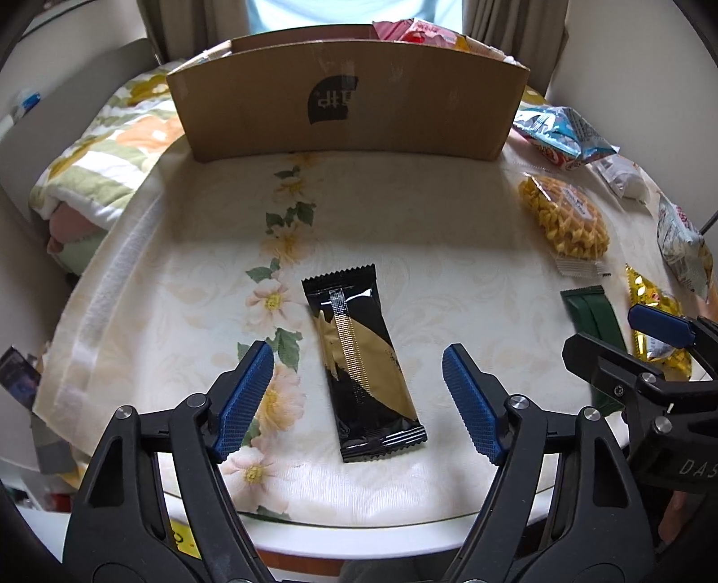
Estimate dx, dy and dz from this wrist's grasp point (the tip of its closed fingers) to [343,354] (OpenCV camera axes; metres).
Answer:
(-0.008, 0.005, 0.001)

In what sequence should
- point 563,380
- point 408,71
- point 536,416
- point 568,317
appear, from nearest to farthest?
point 536,416 < point 563,380 < point 568,317 < point 408,71

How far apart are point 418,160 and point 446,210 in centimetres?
6.4

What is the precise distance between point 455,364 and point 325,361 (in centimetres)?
6.5

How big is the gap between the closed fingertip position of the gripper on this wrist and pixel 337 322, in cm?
1.9

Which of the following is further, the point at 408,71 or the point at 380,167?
the point at 380,167

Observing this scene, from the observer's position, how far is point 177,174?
0.629ft

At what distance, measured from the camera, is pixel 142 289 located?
0.14 meters

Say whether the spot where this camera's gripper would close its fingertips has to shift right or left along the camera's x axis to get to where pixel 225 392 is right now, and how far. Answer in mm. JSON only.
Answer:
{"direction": "left", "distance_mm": 44}

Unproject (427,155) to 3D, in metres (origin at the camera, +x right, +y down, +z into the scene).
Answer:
(0.062, -0.109, 0.233)

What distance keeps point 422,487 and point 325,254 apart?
0.14m

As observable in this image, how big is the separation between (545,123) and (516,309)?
22.9cm

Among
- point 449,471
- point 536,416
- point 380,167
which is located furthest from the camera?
point 380,167

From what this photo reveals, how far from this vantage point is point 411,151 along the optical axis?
233 millimetres

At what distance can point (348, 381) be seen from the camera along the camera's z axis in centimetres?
12.5

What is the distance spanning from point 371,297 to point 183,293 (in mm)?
124

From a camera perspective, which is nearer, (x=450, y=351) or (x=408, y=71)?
(x=450, y=351)

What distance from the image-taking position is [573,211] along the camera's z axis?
16.3cm

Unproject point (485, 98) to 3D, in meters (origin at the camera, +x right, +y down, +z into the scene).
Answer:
(0.105, -0.147, 0.179)

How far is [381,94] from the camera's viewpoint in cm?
18.7

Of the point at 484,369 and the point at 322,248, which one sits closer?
the point at 484,369

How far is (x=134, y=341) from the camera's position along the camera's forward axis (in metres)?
0.13

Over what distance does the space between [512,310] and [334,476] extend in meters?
0.14

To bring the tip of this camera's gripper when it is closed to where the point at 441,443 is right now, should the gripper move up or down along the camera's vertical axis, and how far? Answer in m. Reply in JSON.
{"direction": "down", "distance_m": 0.048}

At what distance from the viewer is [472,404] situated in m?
0.08

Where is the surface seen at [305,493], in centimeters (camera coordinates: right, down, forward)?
(-2.6, 10.3, 9.8)

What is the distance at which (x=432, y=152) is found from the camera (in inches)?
9.15
